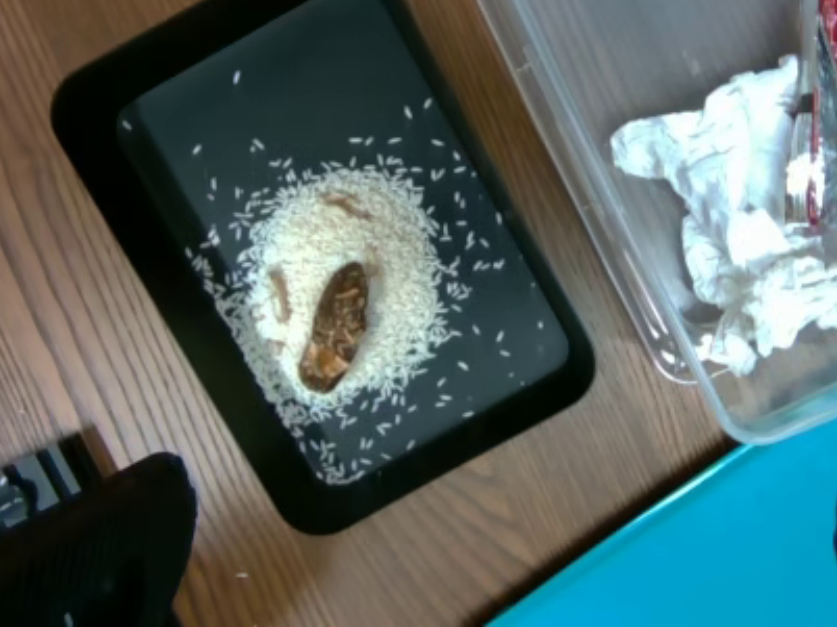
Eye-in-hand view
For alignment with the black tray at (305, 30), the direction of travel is left.
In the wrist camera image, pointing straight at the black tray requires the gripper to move up.
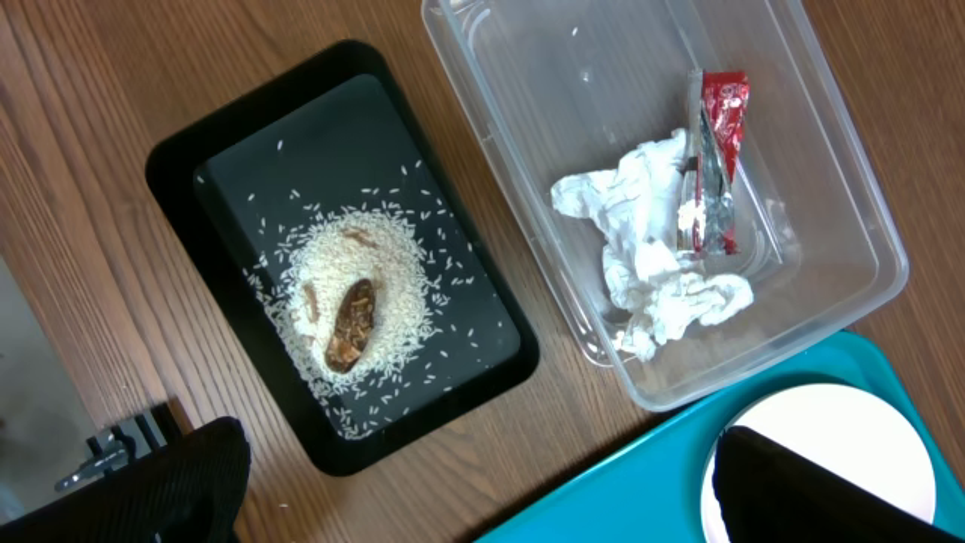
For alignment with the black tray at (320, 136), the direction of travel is left.
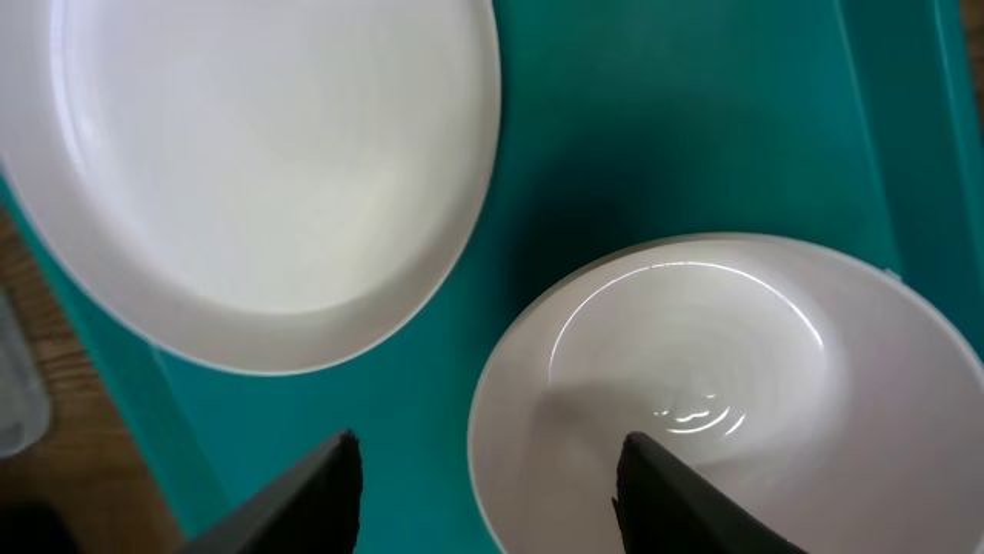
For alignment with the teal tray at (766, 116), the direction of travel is right.
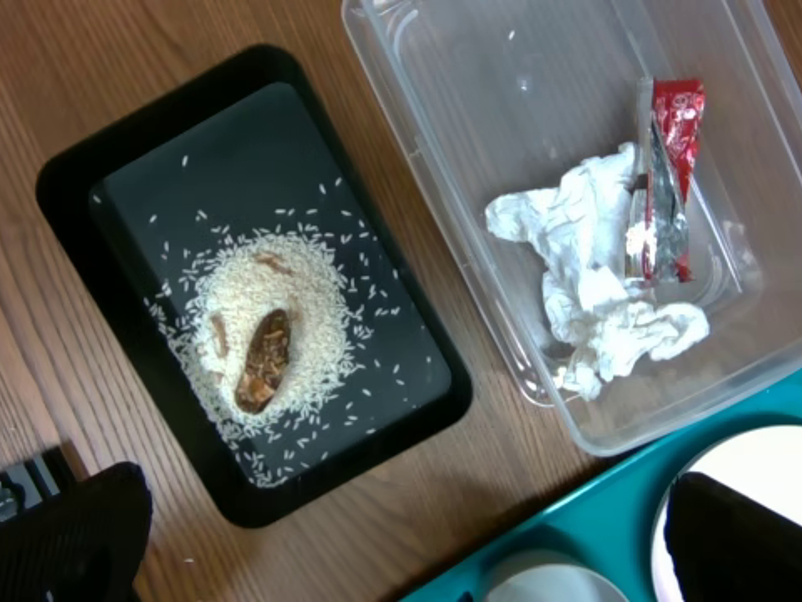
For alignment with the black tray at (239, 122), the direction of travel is left.
